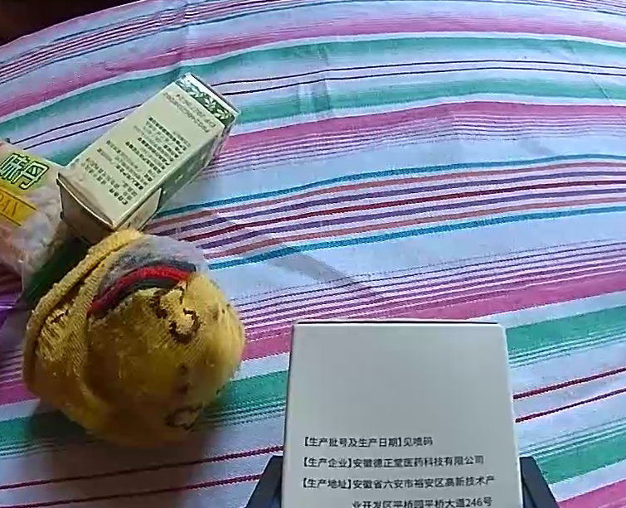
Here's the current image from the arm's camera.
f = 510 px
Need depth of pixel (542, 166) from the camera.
8.3 inches.

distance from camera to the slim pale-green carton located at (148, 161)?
7.1 inches.

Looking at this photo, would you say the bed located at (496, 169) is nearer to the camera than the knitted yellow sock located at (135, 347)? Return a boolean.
False

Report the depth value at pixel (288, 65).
10.2 inches.

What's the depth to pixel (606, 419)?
5.7 inches.

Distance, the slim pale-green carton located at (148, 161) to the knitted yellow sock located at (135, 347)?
3.2 inches.

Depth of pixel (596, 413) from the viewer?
5.8 inches.

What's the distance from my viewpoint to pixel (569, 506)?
5.1 inches.

